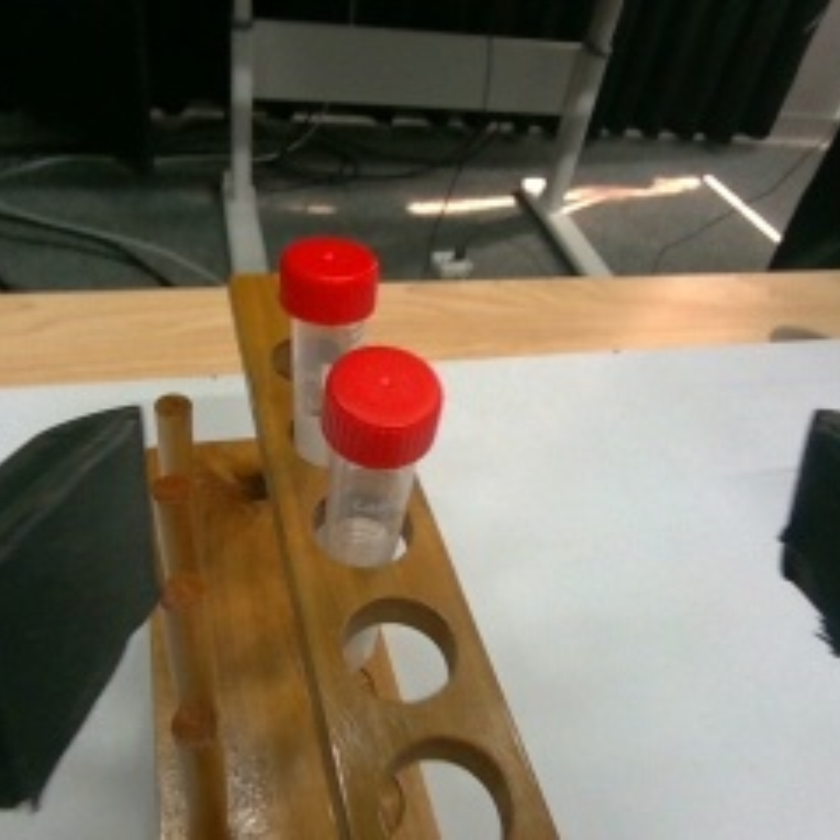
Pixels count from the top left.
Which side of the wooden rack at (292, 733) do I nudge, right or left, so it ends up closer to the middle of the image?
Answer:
Left.
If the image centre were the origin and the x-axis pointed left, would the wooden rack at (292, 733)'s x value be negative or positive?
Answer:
Positive.
